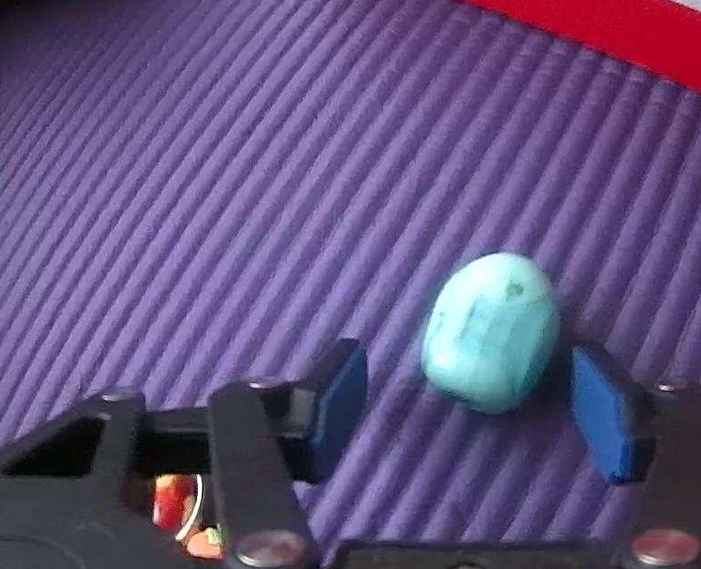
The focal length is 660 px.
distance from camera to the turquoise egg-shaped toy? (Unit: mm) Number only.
151
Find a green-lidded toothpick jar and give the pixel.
Not in the image.
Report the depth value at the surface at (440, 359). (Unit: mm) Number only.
157
